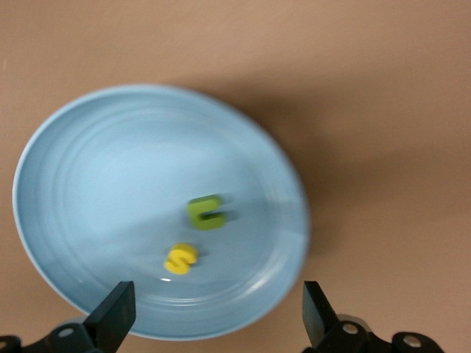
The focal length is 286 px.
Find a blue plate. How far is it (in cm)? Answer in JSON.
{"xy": [111, 184], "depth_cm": 20.1}
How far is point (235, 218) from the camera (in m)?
0.21
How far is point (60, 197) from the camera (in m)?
0.20
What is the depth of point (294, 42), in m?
0.17
